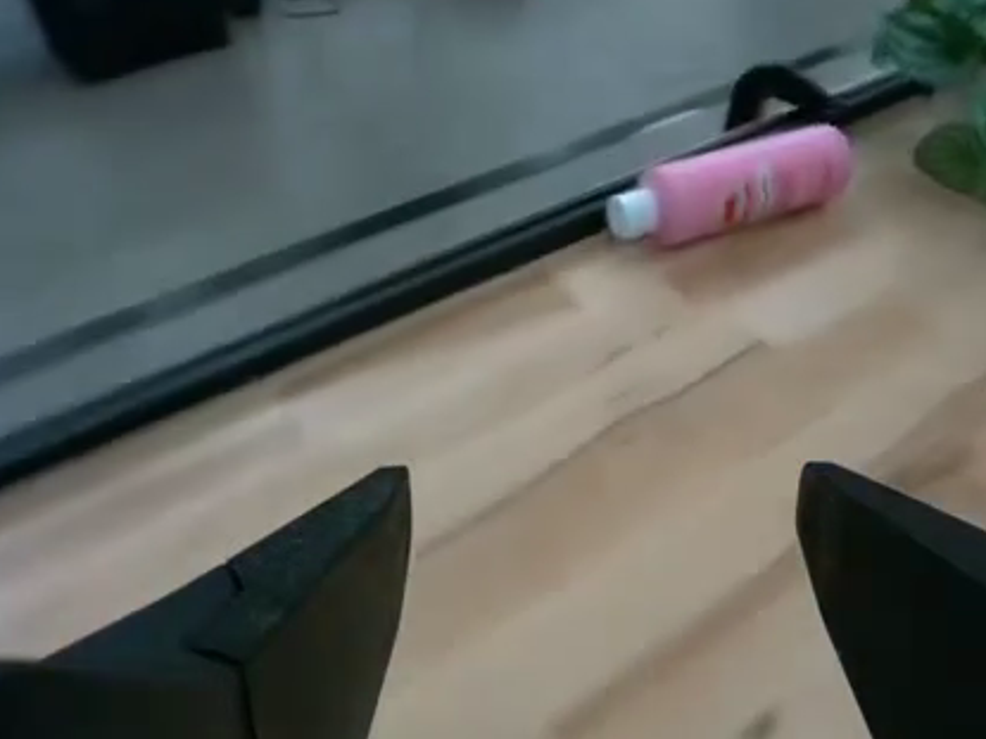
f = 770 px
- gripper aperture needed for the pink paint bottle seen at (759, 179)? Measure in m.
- That'd be about 0.046 m.
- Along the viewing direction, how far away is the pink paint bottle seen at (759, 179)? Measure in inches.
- 18.6 in, roughly.
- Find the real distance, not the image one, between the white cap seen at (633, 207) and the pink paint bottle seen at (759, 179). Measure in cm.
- 8.2 cm or so.
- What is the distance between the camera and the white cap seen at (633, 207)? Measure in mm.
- Its depth is about 463 mm.
